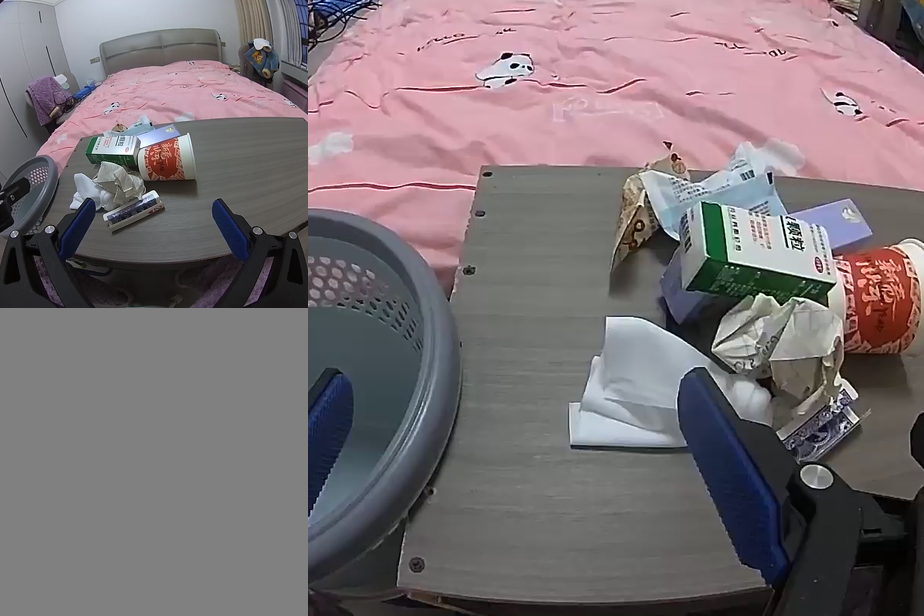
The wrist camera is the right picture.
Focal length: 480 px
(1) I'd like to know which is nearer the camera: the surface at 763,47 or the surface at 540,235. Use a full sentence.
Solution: Out of the surface at 763,47 and the surface at 540,235, closest to the camera is the surface at 540,235.
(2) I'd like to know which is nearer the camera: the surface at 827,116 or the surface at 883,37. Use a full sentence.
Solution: Out of the surface at 827,116 and the surface at 883,37, closest to the camera is the surface at 827,116.
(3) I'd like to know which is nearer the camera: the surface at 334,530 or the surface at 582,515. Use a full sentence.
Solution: Out of the surface at 334,530 and the surface at 582,515, closest to the camera is the surface at 334,530.
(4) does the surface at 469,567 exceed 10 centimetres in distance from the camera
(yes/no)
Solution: yes
